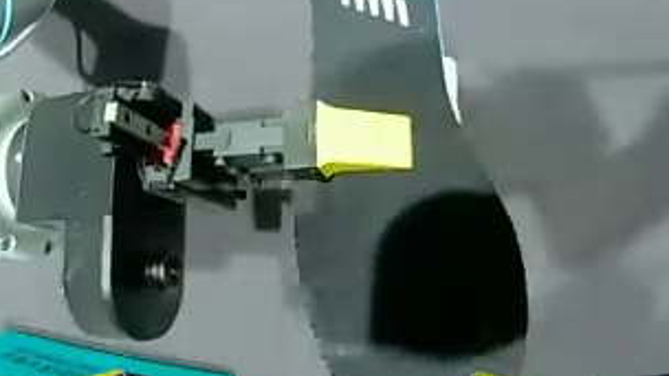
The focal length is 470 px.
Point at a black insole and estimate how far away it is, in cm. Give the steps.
Position in the image: (410, 253)
Endpoints: (295, 216), (481, 167)
Apparent size = sqrt((481 - 295)^2 + (216 - 167)^2) = 192 px
Real size ≈ 7.7 cm
Distance from the camera = focal length * real size / apparent size = 470 * 7.7 / 192 = 18.8 cm
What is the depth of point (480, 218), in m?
0.17
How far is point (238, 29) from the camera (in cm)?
46.3
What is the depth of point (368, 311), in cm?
17.8
